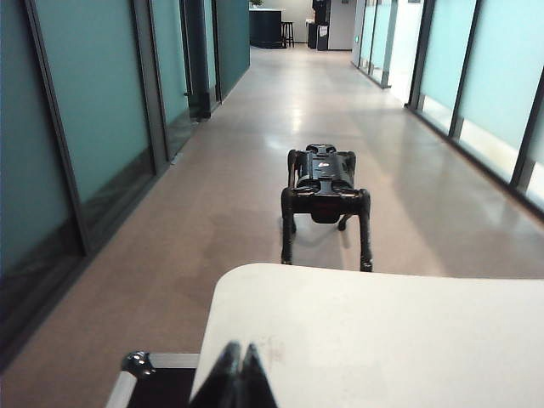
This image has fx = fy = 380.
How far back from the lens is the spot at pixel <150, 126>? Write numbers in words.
two hundred forty centimetres

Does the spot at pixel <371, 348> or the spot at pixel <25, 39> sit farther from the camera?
the spot at pixel <25, 39>

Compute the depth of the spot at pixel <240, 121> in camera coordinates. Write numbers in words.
three hundred eighty-nine centimetres

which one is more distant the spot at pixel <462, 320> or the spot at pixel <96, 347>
the spot at pixel <96, 347>

